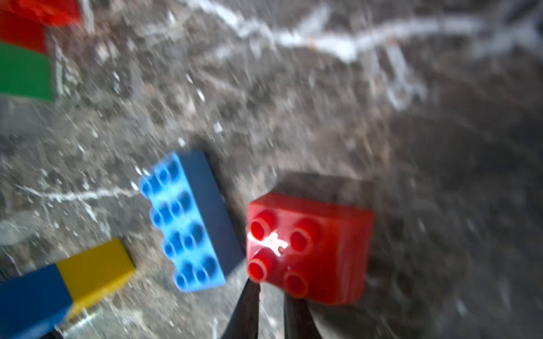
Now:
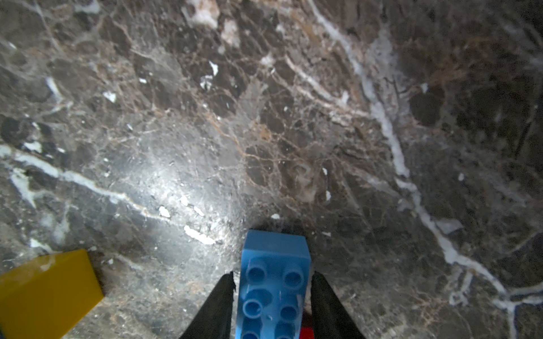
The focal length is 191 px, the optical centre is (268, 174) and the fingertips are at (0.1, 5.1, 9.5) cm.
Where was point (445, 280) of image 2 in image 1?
[363, 84]
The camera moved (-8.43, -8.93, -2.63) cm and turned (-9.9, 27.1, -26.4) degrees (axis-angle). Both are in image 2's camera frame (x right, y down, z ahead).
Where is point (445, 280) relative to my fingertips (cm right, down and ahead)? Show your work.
In image 1: (363, 84)
Lens distortion: small
With the camera's turn undone = (363, 84) rotated by (9.9, -27.1, 26.4) degrees = (305, 88)
Parallax in y = 88 - 280 = -192 px
Pixels from centre = 88 - 174 = -86 px
Depth = (focal length * move down - pixels from centre * move ahead) / parallax = (191 * (-8.93) - (-86) * (-2.63)) / (-192) = (-1705.63 - 226.18) / (-192) = -1931.81 / (-192) = 10.1 cm
Right of the camera ~ 9.4 cm
Down from the camera ~ 5.3 cm
Offset = (right, down, depth) - fingertips = (9.4, 5.3, 10.1) - (0.1, 5.1, 9.5) = (9.3, 0.2, 0.6) cm
Between the fingers? no
